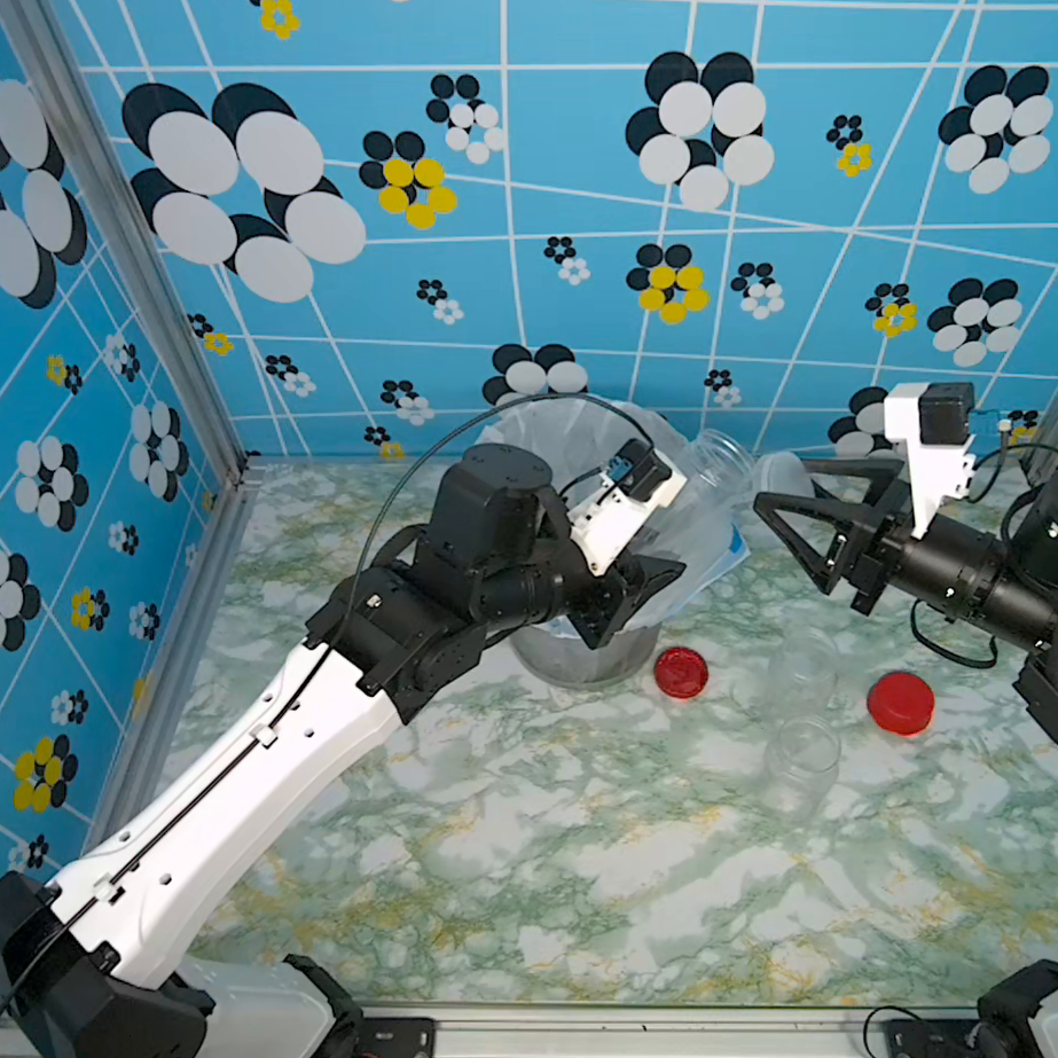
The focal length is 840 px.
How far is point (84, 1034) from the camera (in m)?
0.369
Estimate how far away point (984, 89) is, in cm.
86.9
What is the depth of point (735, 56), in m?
0.852
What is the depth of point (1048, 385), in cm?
116.5
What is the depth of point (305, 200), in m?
0.964
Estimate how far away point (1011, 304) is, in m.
1.066
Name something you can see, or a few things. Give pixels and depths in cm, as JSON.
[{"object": "clear jar large red lid", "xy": [796, 784], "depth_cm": 92.8}, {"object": "small red jar lid", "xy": [681, 673], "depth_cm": 101.1}, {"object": "clear jar of mung beans", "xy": [809, 690], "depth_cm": 100.9}]
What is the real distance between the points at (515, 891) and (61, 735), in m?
0.504
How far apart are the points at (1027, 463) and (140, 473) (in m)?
1.222
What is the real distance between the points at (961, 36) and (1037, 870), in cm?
84.1
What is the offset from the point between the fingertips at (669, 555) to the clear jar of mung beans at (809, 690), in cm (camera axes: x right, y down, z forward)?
20.2, 16.9, 33.3
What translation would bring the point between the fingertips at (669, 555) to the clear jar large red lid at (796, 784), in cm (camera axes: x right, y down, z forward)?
16.5, 25.8, 25.2
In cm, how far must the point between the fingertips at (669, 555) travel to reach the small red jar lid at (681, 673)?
37.0
